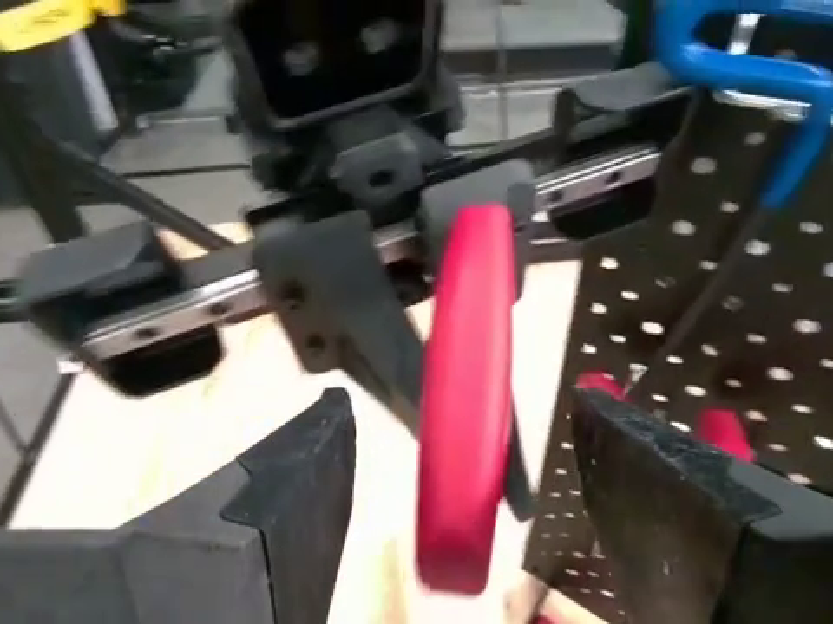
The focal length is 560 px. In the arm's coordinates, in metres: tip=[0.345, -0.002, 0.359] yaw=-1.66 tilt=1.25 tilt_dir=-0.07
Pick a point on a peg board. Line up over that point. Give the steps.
Peg board: at (821, 352)
Spot straight below the gripper: (467, 408)
Offset right in the image ≈ 0.138 m
Offset up in the image ≈ 0.079 m
Image right, in the arm's axes = (cos(yaw), sin(yaw)) = (cos(-1.66), sin(-1.66)) = (-0.089, -0.996)
Image up, in the arm's axes = (-sin(yaw), cos(yaw)) = (0.996, -0.089)
Move = offset right × image right + offset up × image up = 0.138 × (-0.089, -0.996) + 0.079 × (0.996, -0.089) = (0.066, -0.144) m
Goal = tip + move = (0.345, -0.002) + (0.066, -0.144) = (0.411, -0.146) m
Distance to move = √(0.066² + (-0.144)²) = 0.158 m
Lined up to begin with (within 0.02 m)? 0.158 ≥ 0.02, so no
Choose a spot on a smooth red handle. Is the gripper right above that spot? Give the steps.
Smooth red handle: at (465, 382)
Spot straight below the gripper: (467, 408)
Offset right in the image ≈ -0.001 m
Offset up in the image ≈ -0.008 m (as if seen from straight overhead; perspective puts the point's pixel above the landing spot)
Image right, in the arm's axes = (cos(yaw), sin(yaw)) = (cos(-1.66), sin(-1.66)) = (-0.089, -0.996)
Image up, in the arm's axes = (-sin(yaw), cos(yaw)) = (0.996, -0.089)
Move = offset right × image right + offset up × image up = -0.001 × (-0.089, -0.996) + (-0.008) × (0.996, -0.089) = (-0.008, 0.002) m
Goal = tip + move = (0.345, -0.002) + (-0.008, 0.002) = (0.337, 0.000) m
Distance to move = √((-0.008)² + 0.002²) = 0.008 m
Lined up (within 0.02 m)? 0.008 < 0.02, so yes
